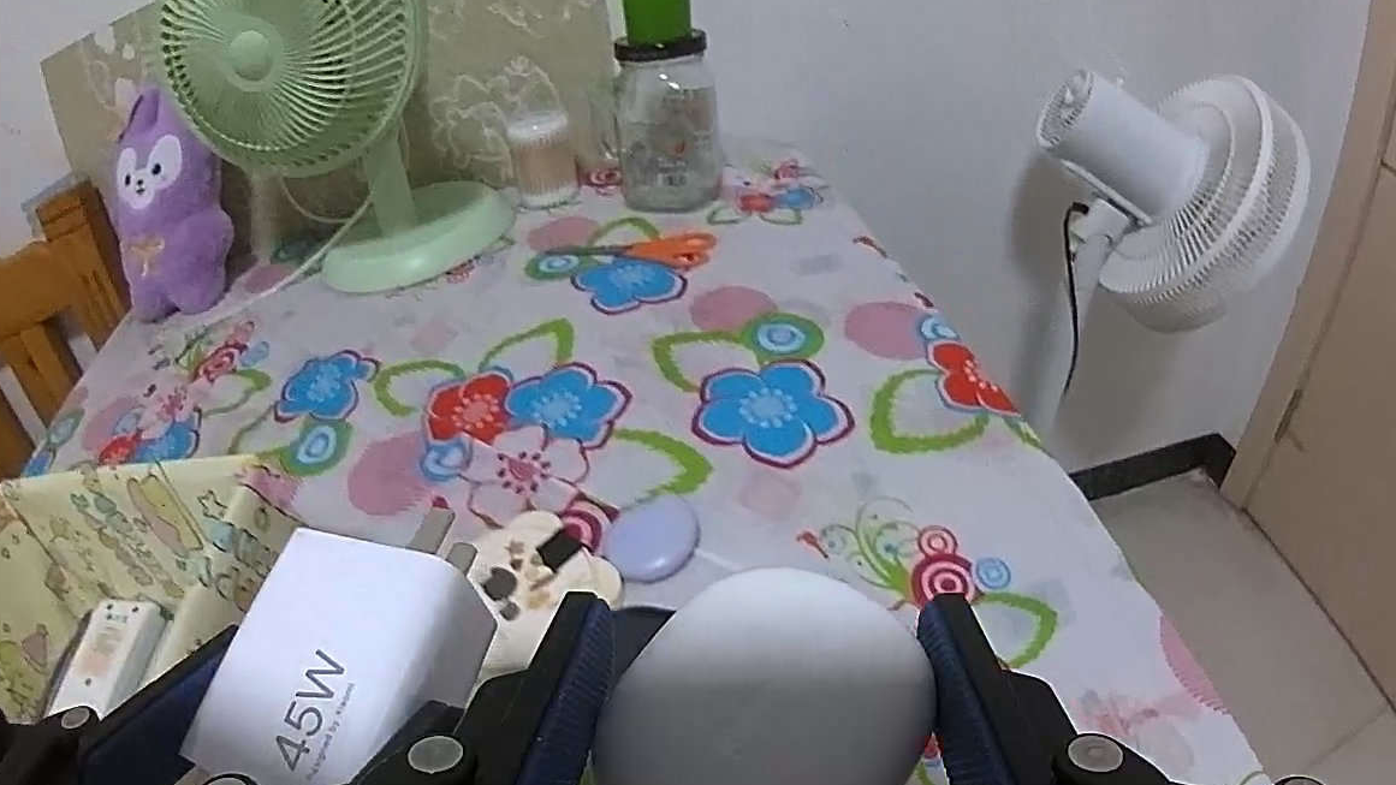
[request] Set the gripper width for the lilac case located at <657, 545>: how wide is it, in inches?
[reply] 1.6 in
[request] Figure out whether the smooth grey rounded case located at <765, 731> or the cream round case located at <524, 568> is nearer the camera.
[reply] The smooth grey rounded case
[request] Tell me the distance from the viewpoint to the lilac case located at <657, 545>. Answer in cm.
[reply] 30.5 cm
